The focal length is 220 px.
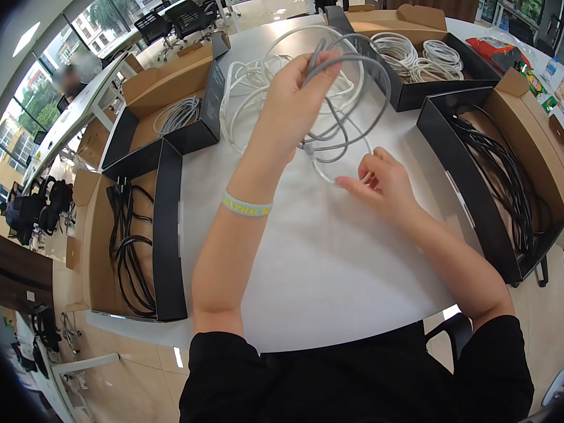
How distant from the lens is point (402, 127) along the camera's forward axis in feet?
1.13

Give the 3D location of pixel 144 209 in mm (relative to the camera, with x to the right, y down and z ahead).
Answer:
(-295, 0, 399)

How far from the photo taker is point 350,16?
47.3cm

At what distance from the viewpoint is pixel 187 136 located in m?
0.45

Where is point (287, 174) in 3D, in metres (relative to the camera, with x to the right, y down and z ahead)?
(0.010, -0.062, 0.360)

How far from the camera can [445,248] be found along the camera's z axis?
21.6 centimetres

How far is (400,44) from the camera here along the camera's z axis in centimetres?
34.9

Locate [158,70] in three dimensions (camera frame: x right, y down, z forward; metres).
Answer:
(-0.489, -0.526, 0.603)

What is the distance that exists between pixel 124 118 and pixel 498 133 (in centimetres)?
96.3

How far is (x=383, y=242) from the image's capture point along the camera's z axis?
0.962 feet

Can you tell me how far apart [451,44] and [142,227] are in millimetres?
919

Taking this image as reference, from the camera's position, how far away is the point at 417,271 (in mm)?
264

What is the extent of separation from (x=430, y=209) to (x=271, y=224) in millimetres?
261

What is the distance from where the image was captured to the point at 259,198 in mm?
195

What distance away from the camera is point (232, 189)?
0.628ft
